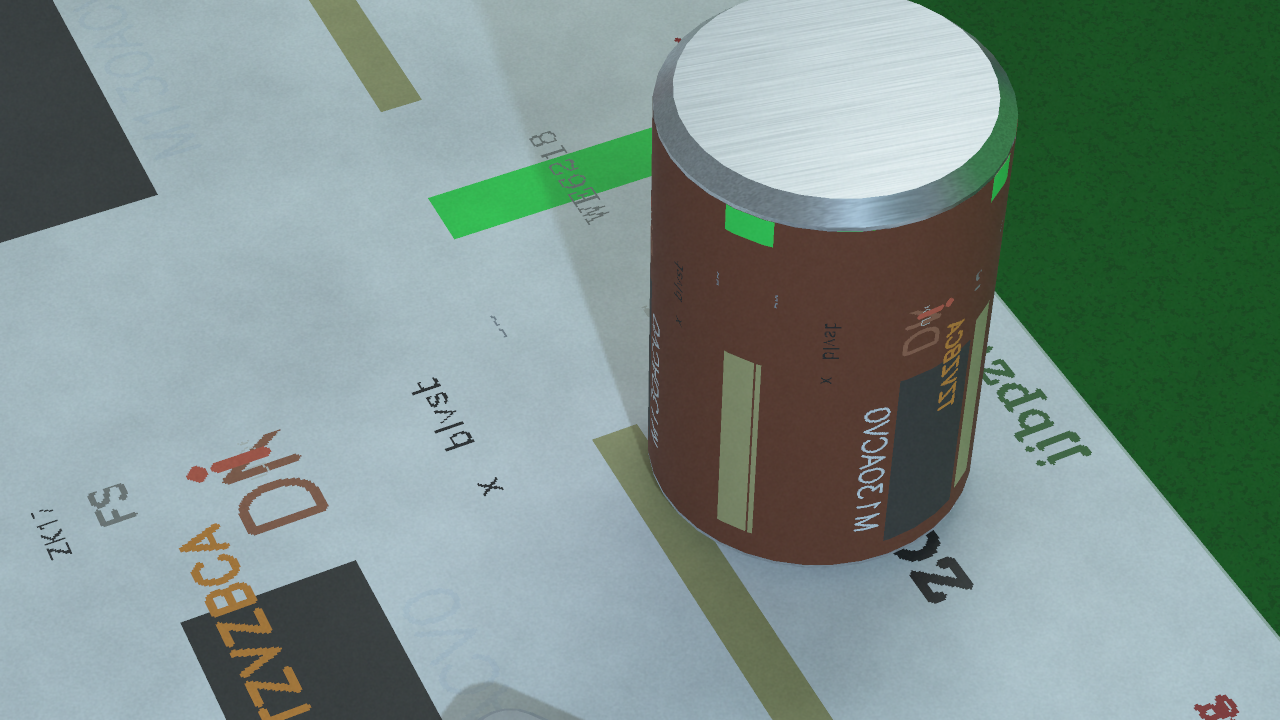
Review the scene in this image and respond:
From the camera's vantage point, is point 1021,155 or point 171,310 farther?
point 1021,155

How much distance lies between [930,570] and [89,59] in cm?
27.4

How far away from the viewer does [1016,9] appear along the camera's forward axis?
2.188 meters

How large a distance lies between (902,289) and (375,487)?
144 mm

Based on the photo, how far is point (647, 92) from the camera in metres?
0.726

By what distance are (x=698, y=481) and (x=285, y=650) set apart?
0.317 ft

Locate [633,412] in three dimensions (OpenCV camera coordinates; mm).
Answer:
(-2, 12, 645)

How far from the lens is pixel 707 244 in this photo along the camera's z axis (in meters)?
0.552

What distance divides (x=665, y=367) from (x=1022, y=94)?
156.4 centimetres

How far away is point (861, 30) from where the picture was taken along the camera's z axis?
57.0 centimetres

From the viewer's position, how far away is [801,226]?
0.535m

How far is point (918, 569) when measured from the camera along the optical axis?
613 mm

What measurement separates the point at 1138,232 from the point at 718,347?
148.3 centimetres

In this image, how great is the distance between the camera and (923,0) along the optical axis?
7.203 feet

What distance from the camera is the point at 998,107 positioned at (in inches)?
21.79

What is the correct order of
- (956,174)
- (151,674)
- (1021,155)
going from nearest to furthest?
(956,174), (151,674), (1021,155)

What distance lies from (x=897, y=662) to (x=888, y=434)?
5.2 centimetres

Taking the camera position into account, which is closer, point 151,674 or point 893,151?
point 893,151

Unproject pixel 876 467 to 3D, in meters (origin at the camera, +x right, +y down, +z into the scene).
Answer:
(0.050, 0.023, 0.586)

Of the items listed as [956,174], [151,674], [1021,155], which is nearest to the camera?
[956,174]

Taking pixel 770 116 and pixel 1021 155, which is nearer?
pixel 770 116

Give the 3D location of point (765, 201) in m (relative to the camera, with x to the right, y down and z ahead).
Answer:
(0.024, -0.031, 0.537)

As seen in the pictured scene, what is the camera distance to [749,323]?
0.559m
